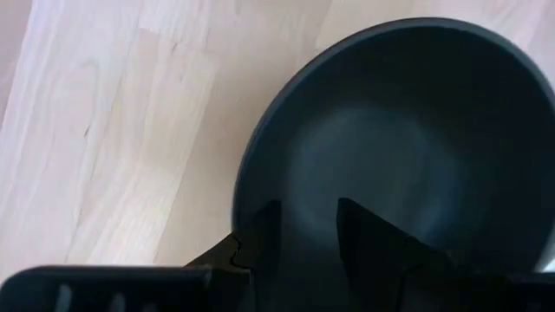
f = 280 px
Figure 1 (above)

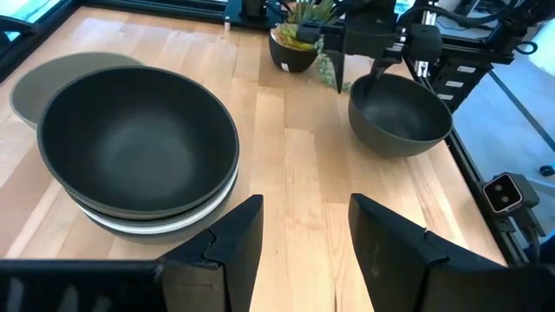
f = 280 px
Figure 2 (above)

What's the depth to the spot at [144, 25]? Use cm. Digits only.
58.0
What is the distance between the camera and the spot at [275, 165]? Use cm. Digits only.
40.0
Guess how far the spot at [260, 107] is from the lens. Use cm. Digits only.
47.1
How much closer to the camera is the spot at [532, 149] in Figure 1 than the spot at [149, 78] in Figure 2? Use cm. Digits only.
13.8
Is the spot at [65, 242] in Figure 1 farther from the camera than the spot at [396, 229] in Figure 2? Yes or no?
yes
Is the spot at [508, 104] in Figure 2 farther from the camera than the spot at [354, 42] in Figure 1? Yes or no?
yes
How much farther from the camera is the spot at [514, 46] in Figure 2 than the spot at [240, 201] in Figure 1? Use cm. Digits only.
56.9
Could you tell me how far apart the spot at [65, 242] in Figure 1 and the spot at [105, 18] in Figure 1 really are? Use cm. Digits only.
12.9
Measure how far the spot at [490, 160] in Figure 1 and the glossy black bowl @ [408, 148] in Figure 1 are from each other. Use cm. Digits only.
4.0
